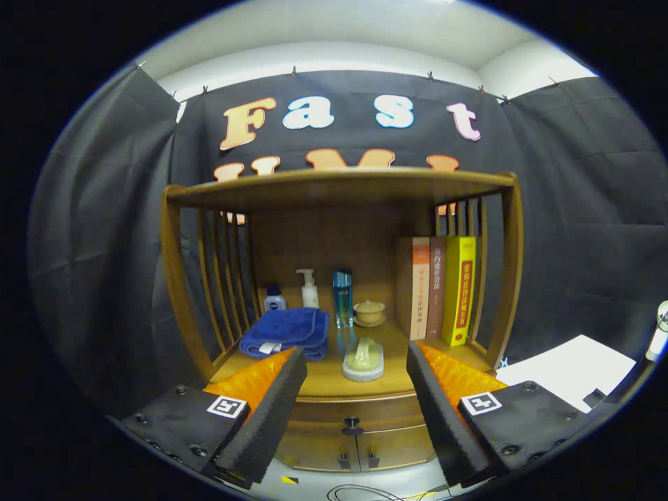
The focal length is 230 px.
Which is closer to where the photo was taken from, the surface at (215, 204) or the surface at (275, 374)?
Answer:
That would be the surface at (275, 374).
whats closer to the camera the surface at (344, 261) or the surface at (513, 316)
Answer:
The surface at (513, 316), I think.
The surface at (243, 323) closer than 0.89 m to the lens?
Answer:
Yes
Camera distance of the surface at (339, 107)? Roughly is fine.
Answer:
I'd estimate 1.03 m.
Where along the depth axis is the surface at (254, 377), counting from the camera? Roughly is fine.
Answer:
The camera is 0.10 m from the surface at (254, 377).
